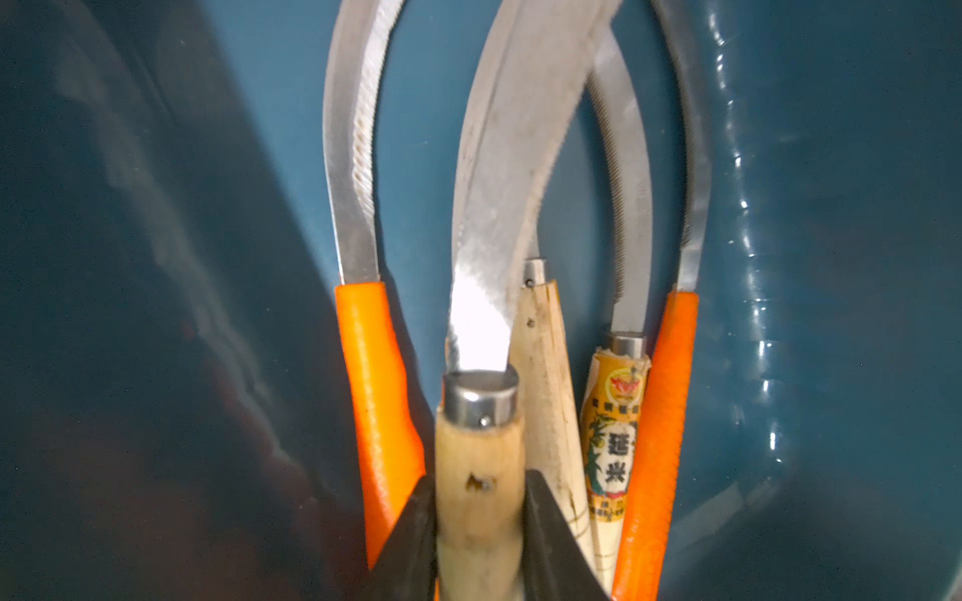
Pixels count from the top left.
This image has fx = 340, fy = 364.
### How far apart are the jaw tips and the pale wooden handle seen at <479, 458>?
3.3 cm

